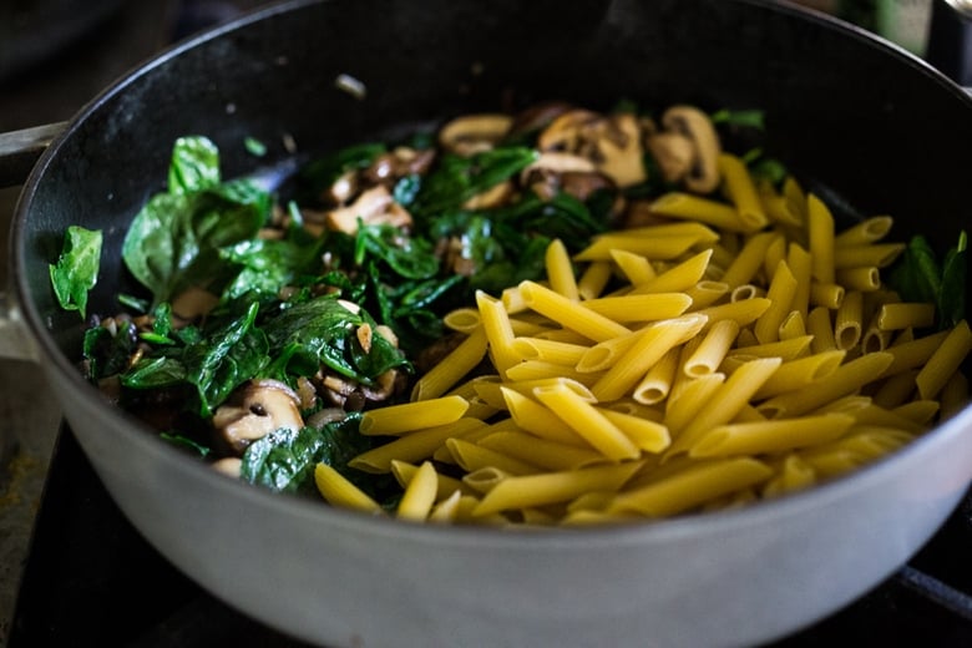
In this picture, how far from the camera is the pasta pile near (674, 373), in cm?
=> Roughly 49.4 cm.
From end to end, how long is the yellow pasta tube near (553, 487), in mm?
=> close to 48 mm
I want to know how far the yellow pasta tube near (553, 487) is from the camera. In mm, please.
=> The yellow pasta tube near (553, 487) sits about 459 mm away.
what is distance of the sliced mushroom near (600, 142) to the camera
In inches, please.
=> It's roughly 24.5 in from the lens.
